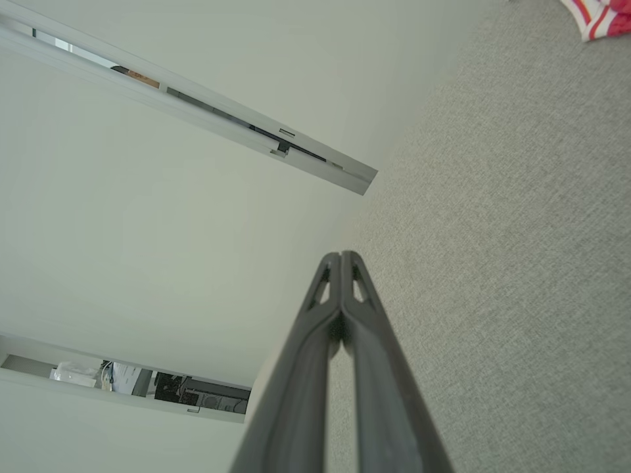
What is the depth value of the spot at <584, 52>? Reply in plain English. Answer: Depth: 0.188 m.
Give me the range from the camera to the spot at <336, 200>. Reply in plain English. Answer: Looks like 0.831 m.
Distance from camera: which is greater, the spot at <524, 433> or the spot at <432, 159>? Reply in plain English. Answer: The spot at <432, 159>, I'd say.
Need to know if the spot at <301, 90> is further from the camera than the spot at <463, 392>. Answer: yes
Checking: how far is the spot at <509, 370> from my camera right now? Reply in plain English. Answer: The depth is 0.171 m.
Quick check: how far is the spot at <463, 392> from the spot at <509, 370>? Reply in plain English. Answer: roughly 0.035 m
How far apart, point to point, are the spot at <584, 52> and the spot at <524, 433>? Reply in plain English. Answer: Best guess: 0.224 m.
